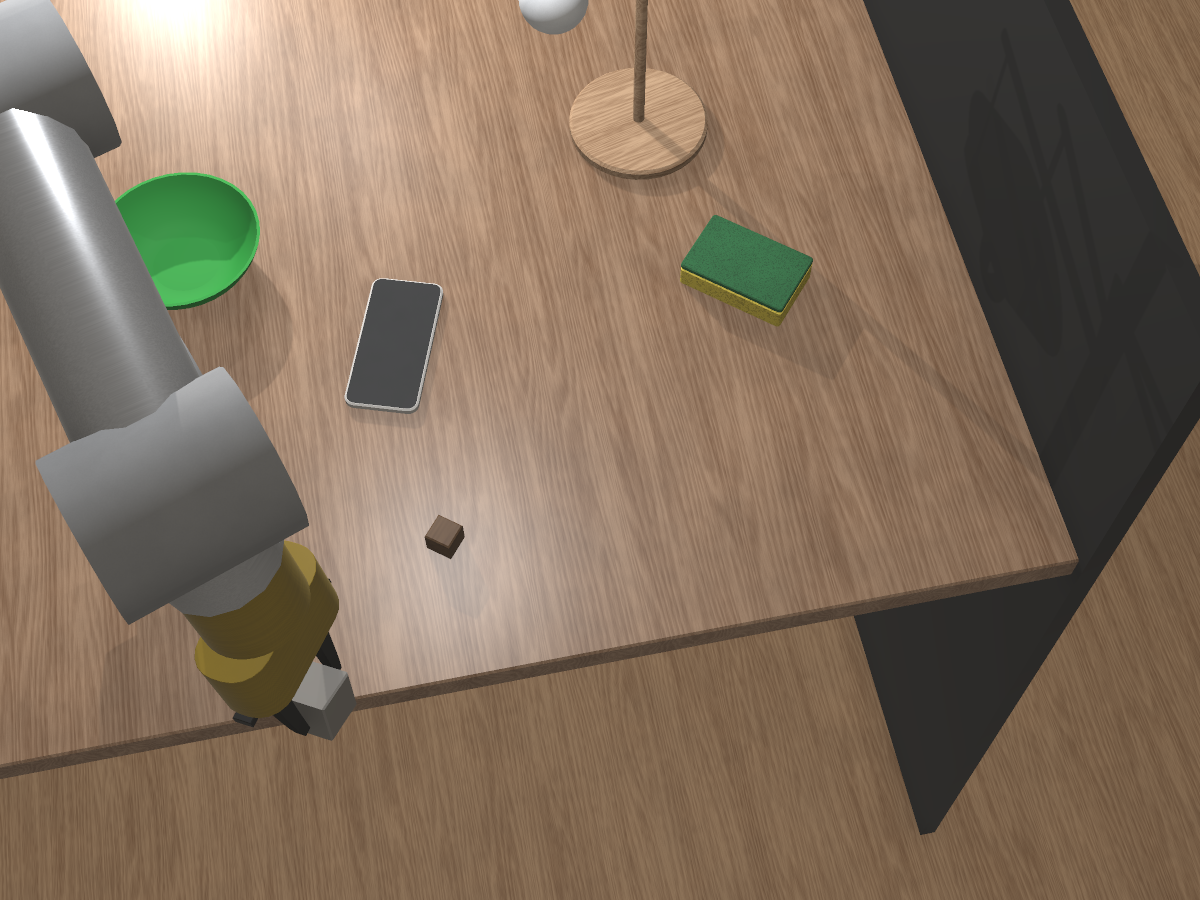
1. How far does the camera sit from the phone @ column 394, row 346 (m)? Round it. Tell me briefly.
Maybe 1.5 meters.
2. Judging from the image, how far is the block @ column 325, row 700 from the sponge @ column 746, row 270 (m)? Round it. Tell me briefly.
About 0.6 meters, straight-line.
3. please estimate depth for the spot at pixel column 577, row 109
Report lengths in m. Round it. Tell me briefly.
1.6 meters from the camera.
4. is the bowl @ column 191, row 235 more distant from the lens than the block @ column 325, row 700
Answer yes or no.
yes
